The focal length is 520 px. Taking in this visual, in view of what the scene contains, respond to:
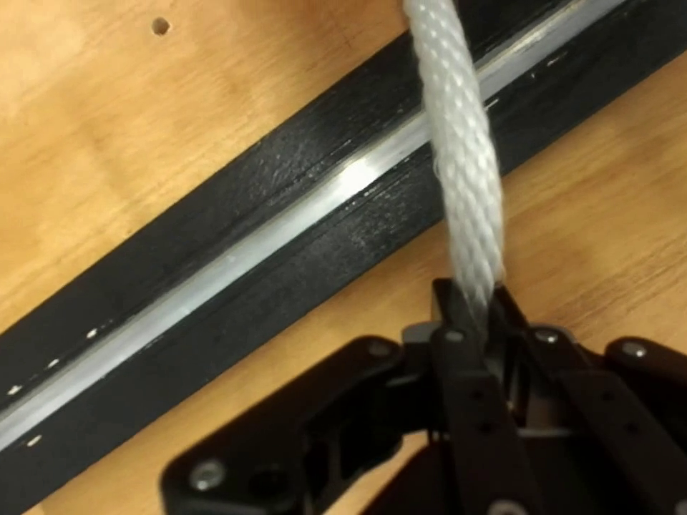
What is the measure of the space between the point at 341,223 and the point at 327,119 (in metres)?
0.041

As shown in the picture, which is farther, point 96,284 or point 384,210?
point 96,284

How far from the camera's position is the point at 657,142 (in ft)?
0.765

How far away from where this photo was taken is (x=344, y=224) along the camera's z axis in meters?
0.205

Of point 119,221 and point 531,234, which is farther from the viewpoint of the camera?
point 119,221

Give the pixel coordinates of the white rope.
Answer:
[463, 142]

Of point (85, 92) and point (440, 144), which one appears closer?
point (440, 144)

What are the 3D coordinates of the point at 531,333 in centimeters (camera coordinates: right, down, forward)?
(4.6, 1.9, 12.6)

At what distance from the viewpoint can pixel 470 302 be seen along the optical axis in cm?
15.5

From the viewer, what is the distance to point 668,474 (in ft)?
0.236

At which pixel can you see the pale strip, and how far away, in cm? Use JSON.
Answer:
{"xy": [239, 259], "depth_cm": 21.5}

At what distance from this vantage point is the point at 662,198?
0.232 metres

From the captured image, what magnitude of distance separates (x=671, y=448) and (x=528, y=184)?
18.3 cm

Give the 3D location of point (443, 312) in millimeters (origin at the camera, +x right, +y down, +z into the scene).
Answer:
(29, 16, 148)

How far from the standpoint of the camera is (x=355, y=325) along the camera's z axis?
0.858ft

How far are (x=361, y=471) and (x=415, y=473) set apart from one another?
0.032 meters

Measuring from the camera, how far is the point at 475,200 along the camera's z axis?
145 mm

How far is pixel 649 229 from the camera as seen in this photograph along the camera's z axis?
23.3 centimetres

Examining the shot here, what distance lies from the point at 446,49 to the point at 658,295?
161 millimetres
